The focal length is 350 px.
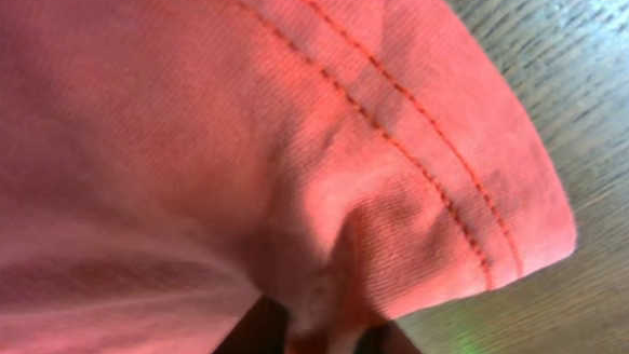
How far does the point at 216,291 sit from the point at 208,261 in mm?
13

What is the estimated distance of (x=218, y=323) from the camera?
100mm

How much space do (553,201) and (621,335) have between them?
0.241 feet

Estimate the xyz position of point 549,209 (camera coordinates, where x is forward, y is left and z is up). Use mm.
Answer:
(70, -47, -7)

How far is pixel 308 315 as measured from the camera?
80 millimetres

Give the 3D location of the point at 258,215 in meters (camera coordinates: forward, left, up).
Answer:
(0.072, 0.011, -0.008)

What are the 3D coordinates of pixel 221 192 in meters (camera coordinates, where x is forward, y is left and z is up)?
(0.069, 0.018, -0.003)

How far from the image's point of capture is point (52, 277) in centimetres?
8.5

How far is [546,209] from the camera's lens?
0.228 ft

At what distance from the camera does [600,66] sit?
0.05 m

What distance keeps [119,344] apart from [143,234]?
0.06 m

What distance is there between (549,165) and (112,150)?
80 mm

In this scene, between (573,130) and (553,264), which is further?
(553,264)

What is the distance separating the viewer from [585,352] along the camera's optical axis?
4.44 inches

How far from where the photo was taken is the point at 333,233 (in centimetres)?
7.2

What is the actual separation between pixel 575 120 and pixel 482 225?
0.080 ft

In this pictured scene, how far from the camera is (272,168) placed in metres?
0.07

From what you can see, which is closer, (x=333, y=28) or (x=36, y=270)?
(x=333, y=28)

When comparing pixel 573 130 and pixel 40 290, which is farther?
pixel 40 290

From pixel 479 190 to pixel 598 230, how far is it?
0.119 feet

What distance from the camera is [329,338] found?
8.0cm
